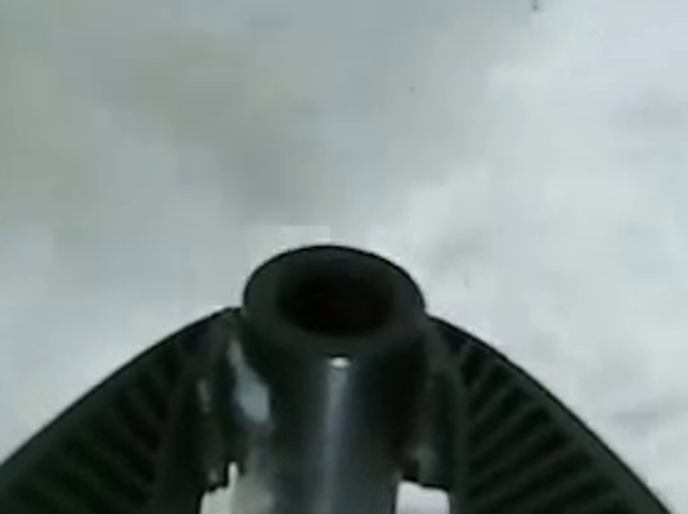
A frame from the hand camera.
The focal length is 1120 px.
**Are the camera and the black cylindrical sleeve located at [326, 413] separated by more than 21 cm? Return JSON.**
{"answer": false}

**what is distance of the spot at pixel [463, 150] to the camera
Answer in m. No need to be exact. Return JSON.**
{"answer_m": 0.13}

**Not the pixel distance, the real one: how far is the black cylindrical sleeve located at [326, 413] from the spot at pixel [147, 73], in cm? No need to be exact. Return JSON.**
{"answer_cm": 5}

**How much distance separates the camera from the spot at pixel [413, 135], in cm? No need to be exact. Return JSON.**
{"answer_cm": 13}

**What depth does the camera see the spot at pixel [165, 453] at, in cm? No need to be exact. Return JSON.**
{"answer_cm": 11}

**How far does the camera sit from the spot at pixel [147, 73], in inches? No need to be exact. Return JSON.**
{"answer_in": 5}

